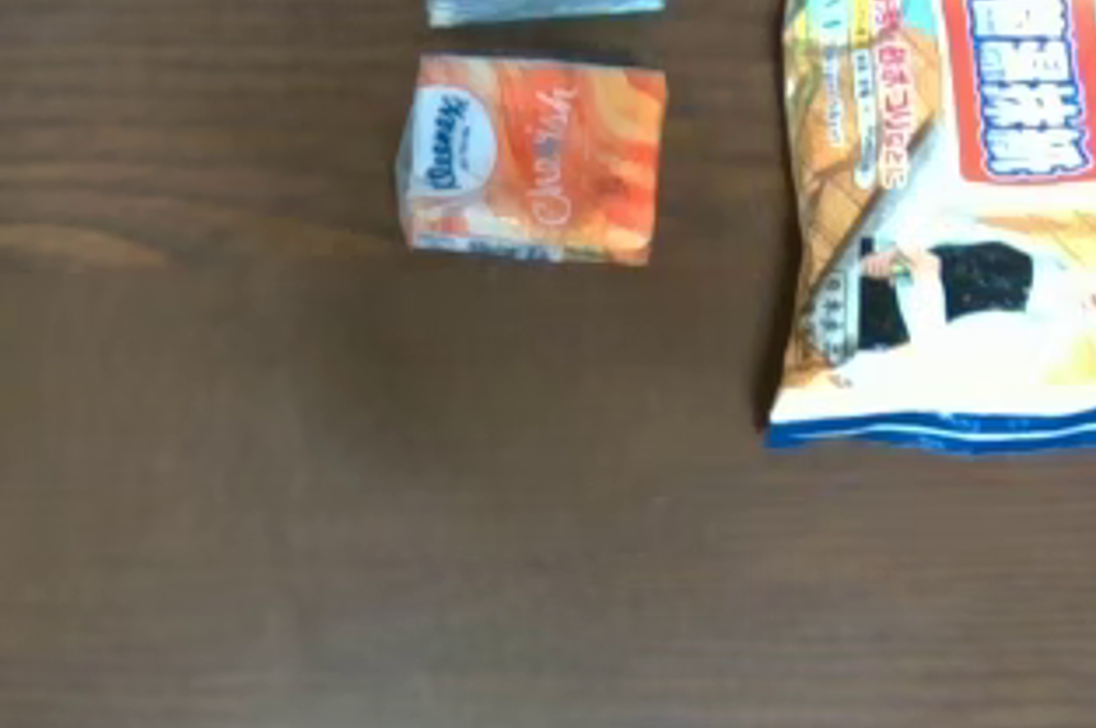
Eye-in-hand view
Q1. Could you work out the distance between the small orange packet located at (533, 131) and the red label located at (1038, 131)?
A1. Around 5.5 inches.

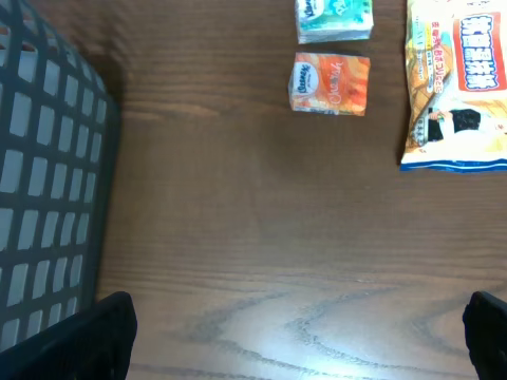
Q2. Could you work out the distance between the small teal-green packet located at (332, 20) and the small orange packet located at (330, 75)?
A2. Around 2.2 inches.

